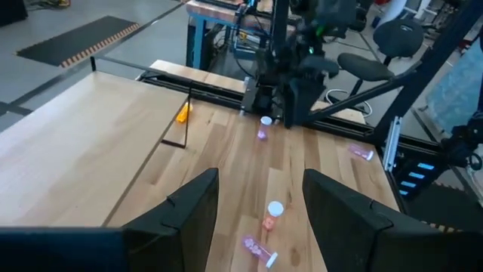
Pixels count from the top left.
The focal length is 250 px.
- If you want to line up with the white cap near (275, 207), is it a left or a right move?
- right
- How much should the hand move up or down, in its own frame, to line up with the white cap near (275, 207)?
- 21.0 centimeters down
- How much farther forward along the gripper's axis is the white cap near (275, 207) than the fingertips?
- 27.1 centimeters
